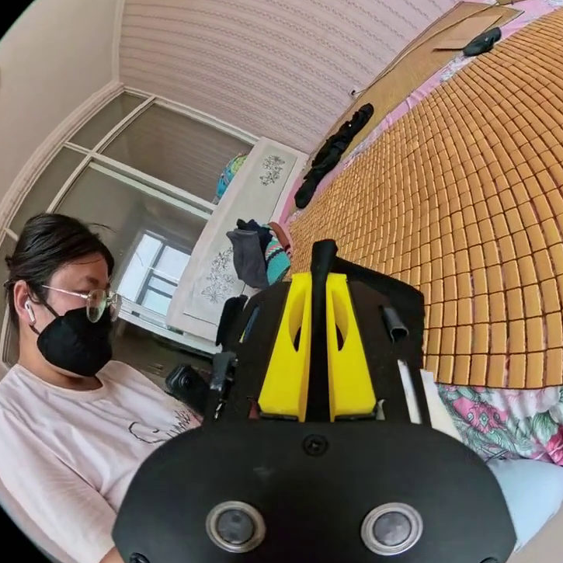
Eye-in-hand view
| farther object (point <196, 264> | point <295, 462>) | point <196, 264> |
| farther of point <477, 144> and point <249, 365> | point <477, 144> |
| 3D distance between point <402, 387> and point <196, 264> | 160.7 centimetres |
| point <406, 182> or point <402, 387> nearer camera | point <402, 387> |
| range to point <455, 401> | 20.9 centimetres |
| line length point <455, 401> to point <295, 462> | 31.0 centimetres |
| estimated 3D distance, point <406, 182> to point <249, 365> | 59.3 centimetres |
